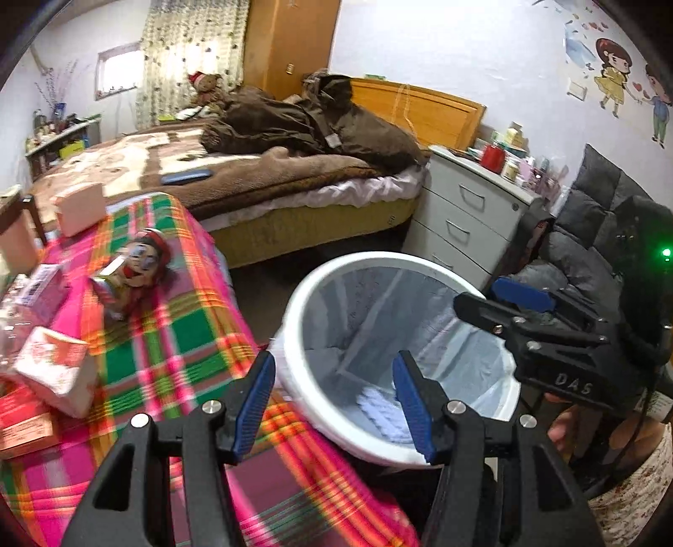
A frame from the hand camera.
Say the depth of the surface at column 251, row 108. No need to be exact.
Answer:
67 centimetres
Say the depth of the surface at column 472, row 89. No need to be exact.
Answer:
82 centimetres
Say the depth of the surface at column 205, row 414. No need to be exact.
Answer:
7 centimetres
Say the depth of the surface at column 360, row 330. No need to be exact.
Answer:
36 centimetres
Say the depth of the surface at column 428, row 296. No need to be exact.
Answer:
32 centimetres
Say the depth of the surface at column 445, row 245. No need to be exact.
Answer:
85 centimetres
